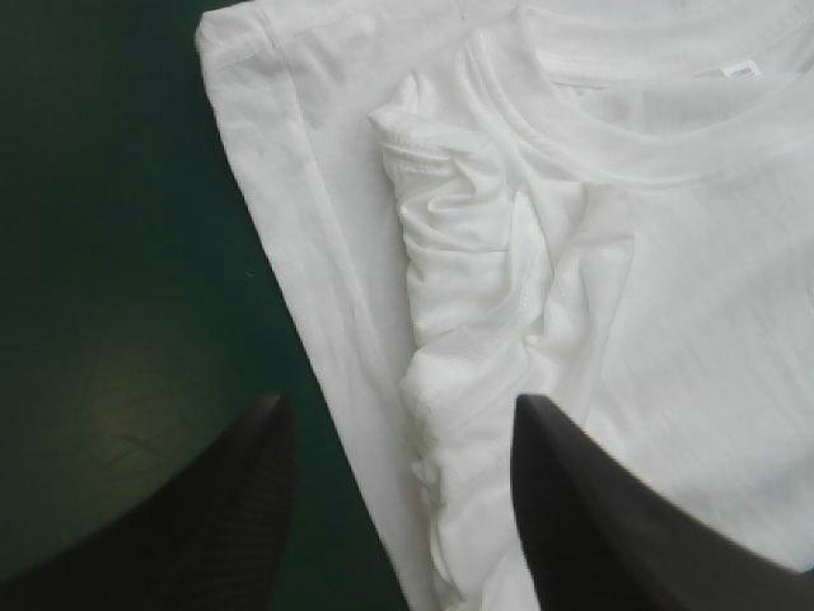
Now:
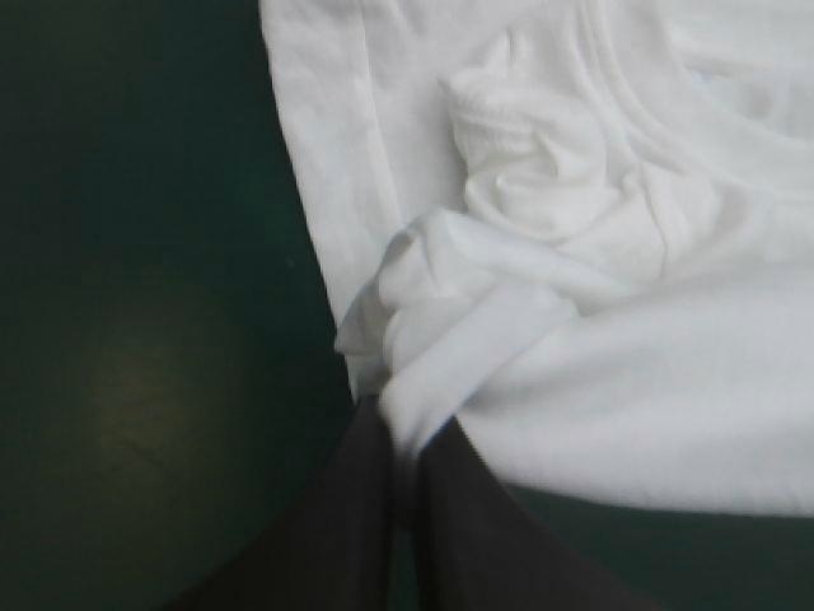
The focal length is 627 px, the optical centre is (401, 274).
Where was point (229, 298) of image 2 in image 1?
[201, 309]
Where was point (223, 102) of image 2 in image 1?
[182, 147]
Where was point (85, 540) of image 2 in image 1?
[97, 519]
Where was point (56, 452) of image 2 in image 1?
[66, 449]
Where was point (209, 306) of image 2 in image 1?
[185, 316]
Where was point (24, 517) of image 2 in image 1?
[44, 506]
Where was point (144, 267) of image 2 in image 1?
[127, 289]
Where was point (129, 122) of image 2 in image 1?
[104, 170]
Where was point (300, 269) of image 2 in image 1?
[259, 280]
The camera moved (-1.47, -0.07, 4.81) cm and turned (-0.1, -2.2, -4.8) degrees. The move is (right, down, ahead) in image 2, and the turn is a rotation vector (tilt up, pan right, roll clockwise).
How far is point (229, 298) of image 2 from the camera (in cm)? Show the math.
In image 1: (201, 309)
Lens distortion: small
Without the rotation = (201, 309) rotated by (0.1, 2.2, 4.8) degrees = (225, 292)
Shift in y = 292 - 298 = -6 px, too small to triangulate
Estimated depth ~ 21.9 cm
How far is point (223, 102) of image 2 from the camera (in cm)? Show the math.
In image 1: (182, 147)
Lens distortion: small
Without the rotation = (182, 147) rotated by (0.1, 2.2, 4.8) degrees = (220, 131)
Shift in y = 131 - 102 = 29 px
Pixels from centre = 131 - 274 = -143 px
Depth = (focal length * move down - pixels from centre * move ahead) / shift = (627 * (-0.07) - (-143) * 4.81) / 29 = (-43.89 - (-687.83)) / 29 = 643.94 / 29 = 22.2 cm
